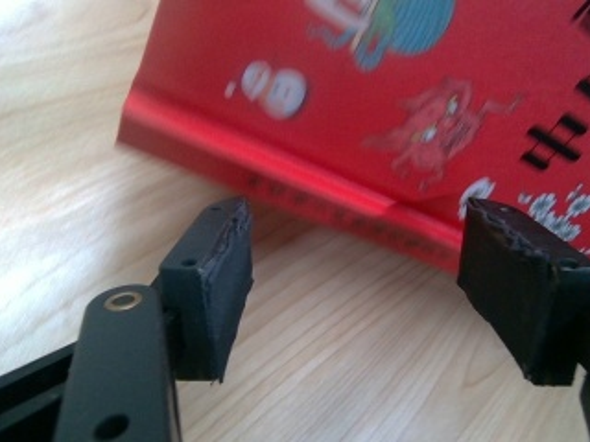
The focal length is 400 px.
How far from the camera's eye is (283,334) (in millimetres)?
150

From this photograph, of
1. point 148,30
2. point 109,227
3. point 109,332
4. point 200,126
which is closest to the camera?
point 109,332

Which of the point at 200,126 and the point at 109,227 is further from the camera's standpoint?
the point at 109,227

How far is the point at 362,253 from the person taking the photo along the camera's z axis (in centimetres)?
18.2

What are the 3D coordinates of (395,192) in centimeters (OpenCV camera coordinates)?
(3.2, -0.9, 12.5)

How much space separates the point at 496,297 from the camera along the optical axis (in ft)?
0.277

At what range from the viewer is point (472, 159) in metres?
0.113

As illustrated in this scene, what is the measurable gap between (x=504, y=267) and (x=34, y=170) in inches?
5.63

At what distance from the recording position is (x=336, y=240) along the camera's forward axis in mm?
178

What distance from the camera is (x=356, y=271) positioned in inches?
6.93

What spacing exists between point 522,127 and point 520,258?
5.6 centimetres

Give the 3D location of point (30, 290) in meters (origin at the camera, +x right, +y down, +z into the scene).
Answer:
(-0.078, 0.020, 0.122)

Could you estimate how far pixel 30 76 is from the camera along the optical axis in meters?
0.148

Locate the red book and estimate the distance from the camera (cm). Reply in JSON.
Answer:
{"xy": [441, 83], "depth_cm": 9.9}

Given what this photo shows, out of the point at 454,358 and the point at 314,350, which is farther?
the point at 454,358

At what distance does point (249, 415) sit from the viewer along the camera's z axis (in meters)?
0.134

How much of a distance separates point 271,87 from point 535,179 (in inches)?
3.25

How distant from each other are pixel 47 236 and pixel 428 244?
119 millimetres
